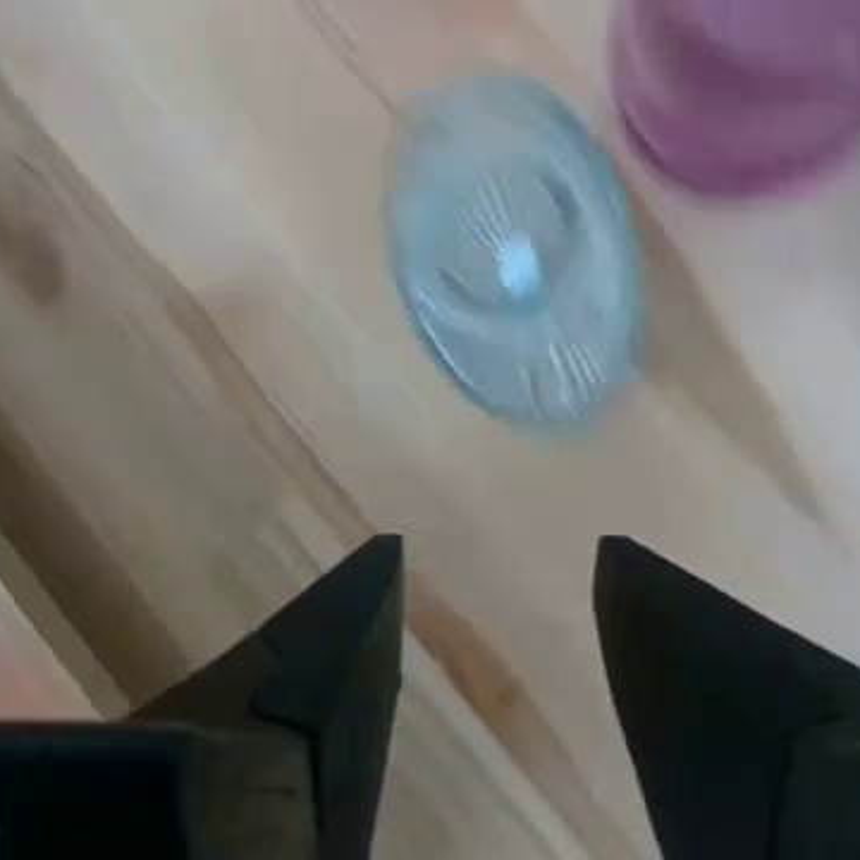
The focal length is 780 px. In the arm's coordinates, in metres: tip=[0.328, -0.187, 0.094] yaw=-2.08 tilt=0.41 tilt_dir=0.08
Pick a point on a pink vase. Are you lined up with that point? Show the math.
Pink vase: at (760, 96)
Going straight down, the gripper lands at: (569, 502)
Offset right in the picture ≈ 0.042 m
Offset up in the picture ≈ 0.085 m
Picture right, in the arm's axes = (cos(yaw), sin(yaw)) = (cos(-2.08), sin(-2.08)) = (-0.487, -0.873)
Picture up, in the arm's axes = (-sin(yaw), cos(yaw)) = (0.873, -0.487)
Move = offset right × picture right + offset up × picture up = 0.042 × (-0.487, -0.873) + 0.085 × (0.873, -0.487) = (0.054, -0.078) m
New position = tip + move = (0.328, -0.187) + (0.054, -0.078) = (0.382, -0.265) m
Length of the move = √(0.054² + (-0.078)²) = 0.095 m
Lined up (within 0.02 m)? 0.095 ≥ 0.02, so no
